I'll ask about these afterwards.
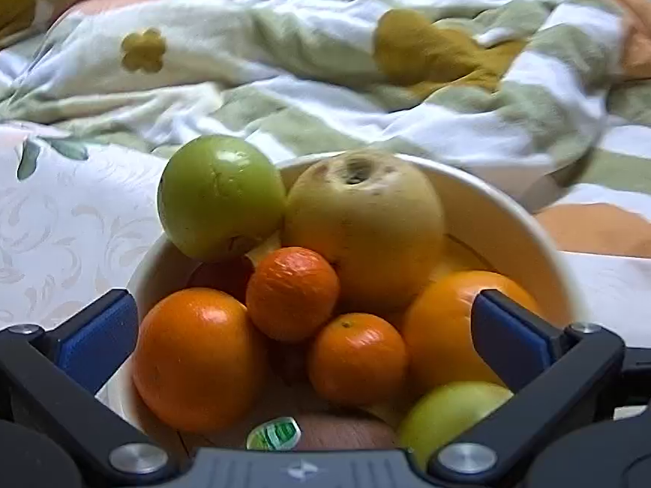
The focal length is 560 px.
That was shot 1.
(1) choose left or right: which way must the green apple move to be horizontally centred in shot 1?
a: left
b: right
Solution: b
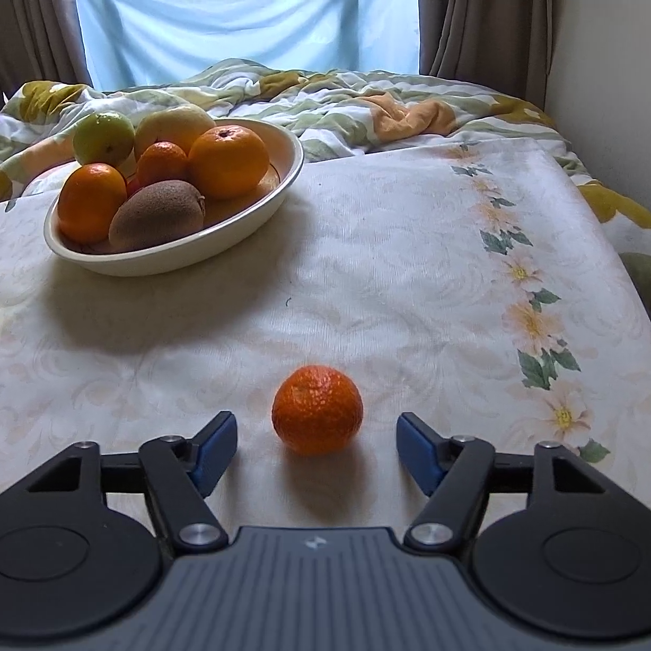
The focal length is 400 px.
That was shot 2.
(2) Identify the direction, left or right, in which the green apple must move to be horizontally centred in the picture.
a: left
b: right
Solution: b
